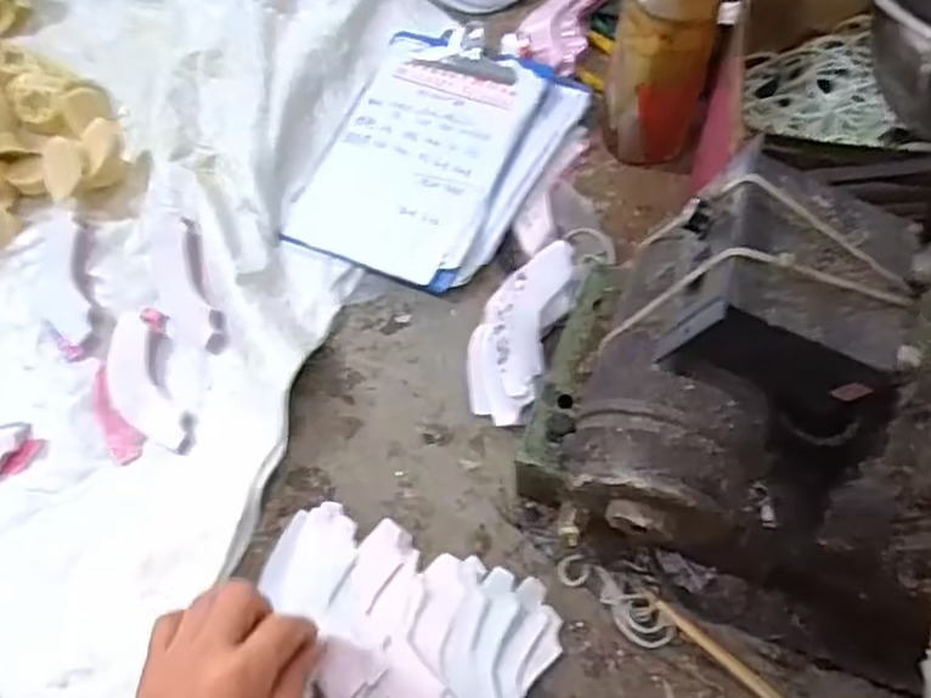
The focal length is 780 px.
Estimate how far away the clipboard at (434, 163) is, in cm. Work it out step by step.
Endpoints: (508, 58), (380, 273)
Physical span ≈ 20.0 cm
Span in the image = sqrt((508 - 380)^2 + (273 - 58)^2) = 250 px
Distance from the camera = focal length * physical span / span in the image = 780 * 20.0 / 250 = 62.4 cm
